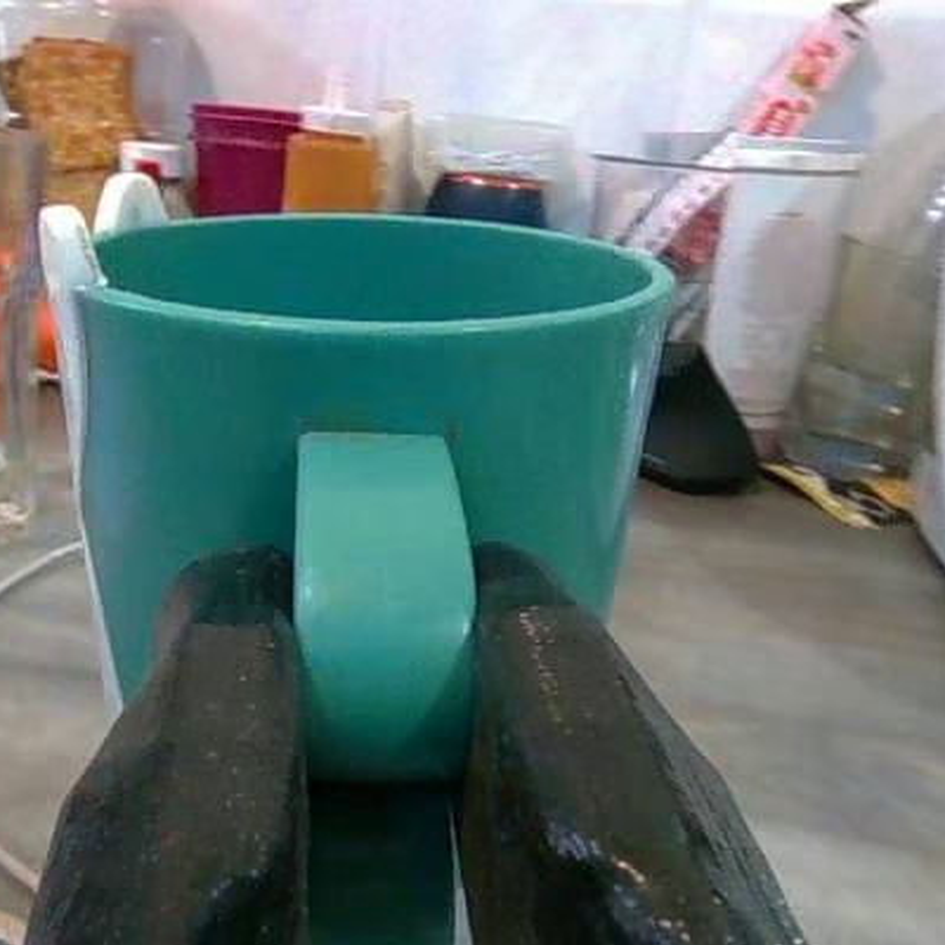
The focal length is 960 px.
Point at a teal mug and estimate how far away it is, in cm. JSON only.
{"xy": [367, 395], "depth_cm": 9.4}
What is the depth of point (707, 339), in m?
0.508
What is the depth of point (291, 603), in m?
0.081
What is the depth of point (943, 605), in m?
0.387
